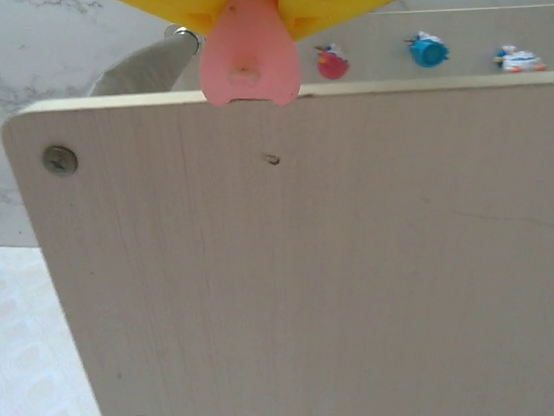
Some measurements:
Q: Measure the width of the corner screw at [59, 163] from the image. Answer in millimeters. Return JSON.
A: {"value_mm": 13}
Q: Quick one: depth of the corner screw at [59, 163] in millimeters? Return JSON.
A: {"value_mm": 143}
